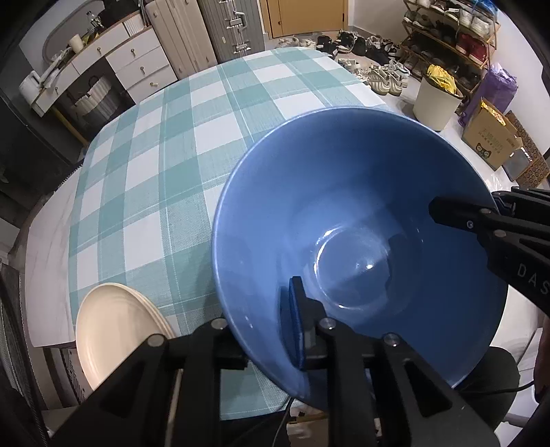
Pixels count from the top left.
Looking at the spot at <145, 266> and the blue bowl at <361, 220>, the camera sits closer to the blue bowl at <361, 220>.
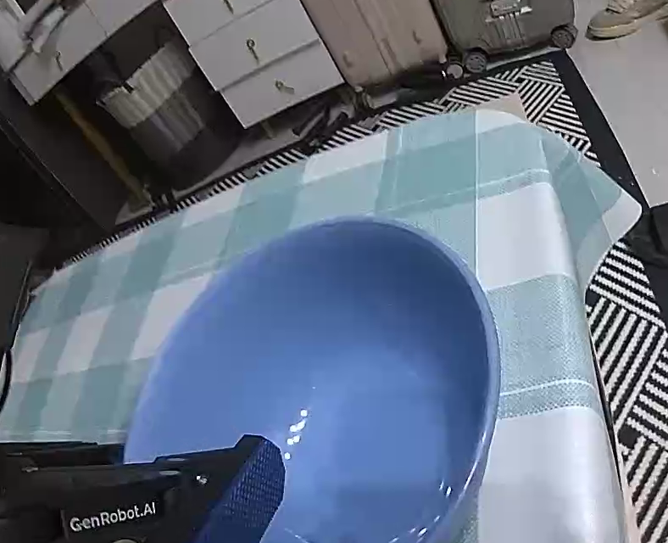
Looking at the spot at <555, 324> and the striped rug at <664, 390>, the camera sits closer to the spot at <555, 324>.
